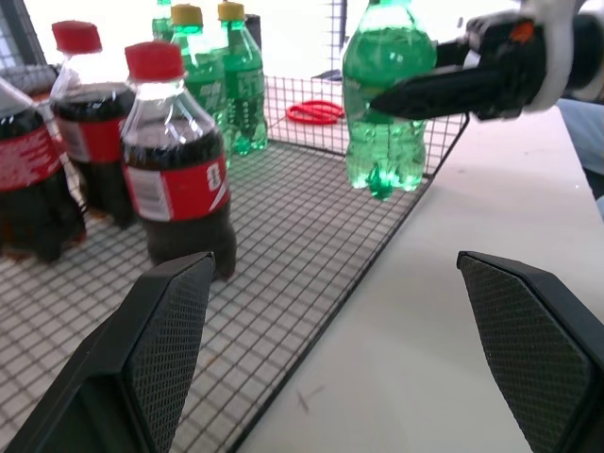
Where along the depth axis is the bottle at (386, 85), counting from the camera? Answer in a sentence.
The camera is separated from the bottle at (386, 85) by 24.1 cm.
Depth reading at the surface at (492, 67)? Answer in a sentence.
The surface at (492, 67) has a depth from the camera of 22.4 cm.
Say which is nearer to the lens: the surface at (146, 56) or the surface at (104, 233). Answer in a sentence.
The surface at (146, 56) and the surface at (104, 233) differ in depth, and the closer of them is the surface at (146, 56).
